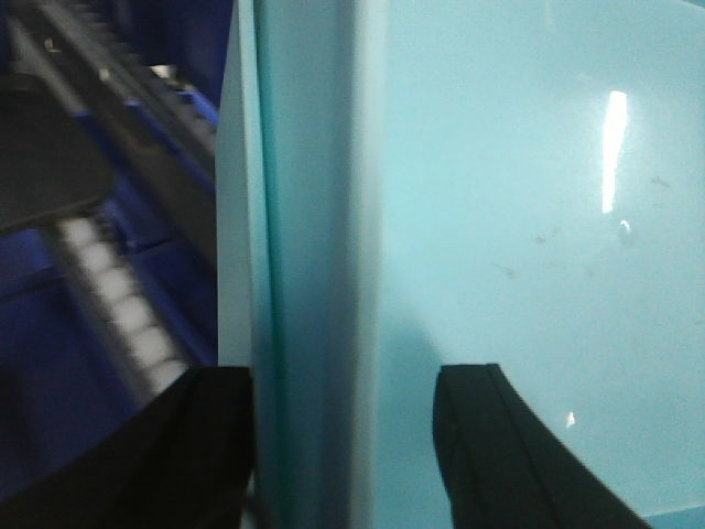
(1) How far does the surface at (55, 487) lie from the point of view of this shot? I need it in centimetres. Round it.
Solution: Approximately 7 cm.
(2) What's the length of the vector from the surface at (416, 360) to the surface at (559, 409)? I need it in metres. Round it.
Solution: Approximately 0.06 m.
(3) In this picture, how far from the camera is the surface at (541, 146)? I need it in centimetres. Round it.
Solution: Approximately 17 cm.
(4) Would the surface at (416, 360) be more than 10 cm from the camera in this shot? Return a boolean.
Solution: True
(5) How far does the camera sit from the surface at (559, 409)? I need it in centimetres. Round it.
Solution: Approximately 18 cm.
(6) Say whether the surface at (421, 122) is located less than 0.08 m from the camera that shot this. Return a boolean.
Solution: False
